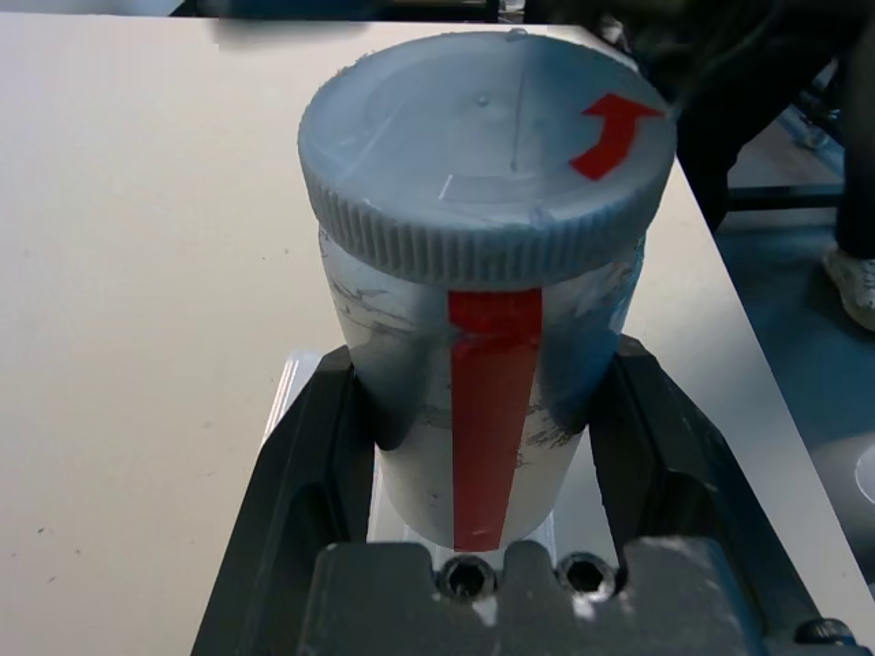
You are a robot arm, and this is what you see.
Set the gripper width for the cap: how wide is it?
A: 1 centimetre B: 5 centimetres C: 3 centimetres D: 2 centimetres
B
